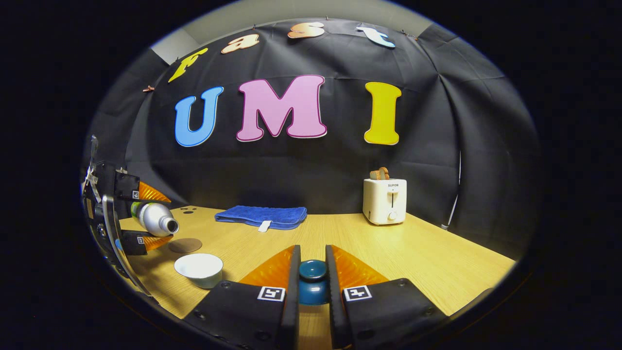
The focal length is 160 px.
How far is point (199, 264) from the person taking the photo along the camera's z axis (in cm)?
15.6

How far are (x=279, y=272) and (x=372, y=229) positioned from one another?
43.6 centimetres

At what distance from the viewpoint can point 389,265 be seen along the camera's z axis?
0.23 meters

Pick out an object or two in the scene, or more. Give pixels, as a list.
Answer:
- coaster [184, 245]

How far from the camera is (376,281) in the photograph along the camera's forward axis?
73mm

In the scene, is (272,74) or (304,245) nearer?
(304,245)

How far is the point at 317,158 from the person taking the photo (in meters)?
0.62

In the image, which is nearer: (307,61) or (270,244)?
(270,244)

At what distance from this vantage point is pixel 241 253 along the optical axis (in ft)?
0.99

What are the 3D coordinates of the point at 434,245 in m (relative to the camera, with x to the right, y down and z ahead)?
(0.299, 0.184, 0.258)

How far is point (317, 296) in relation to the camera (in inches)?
3.22

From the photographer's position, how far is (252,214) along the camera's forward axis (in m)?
0.59

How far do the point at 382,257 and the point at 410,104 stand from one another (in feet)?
2.17

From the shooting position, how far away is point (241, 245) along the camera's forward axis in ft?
1.16

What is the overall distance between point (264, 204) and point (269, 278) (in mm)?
640

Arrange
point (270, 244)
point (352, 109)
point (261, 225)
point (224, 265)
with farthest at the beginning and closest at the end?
1. point (352, 109)
2. point (261, 225)
3. point (270, 244)
4. point (224, 265)

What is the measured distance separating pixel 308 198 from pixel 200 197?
58.5 centimetres

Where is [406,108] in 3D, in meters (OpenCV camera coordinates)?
(0.397, -0.341, 0.508)
